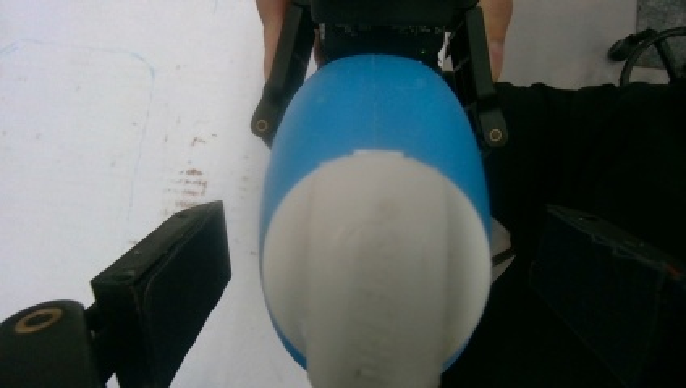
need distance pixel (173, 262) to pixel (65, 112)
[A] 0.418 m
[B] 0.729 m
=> [A] 0.418 m
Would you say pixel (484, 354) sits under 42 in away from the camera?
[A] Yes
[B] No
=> [A] Yes
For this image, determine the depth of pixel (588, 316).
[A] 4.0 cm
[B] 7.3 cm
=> [B] 7.3 cm
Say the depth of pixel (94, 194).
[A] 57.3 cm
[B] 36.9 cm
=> [B] 36.9 cm
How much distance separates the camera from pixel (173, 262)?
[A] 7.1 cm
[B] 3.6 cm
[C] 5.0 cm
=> [A] 7.1 cm
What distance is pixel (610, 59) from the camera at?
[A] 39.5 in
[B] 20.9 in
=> [A] 39.5 in
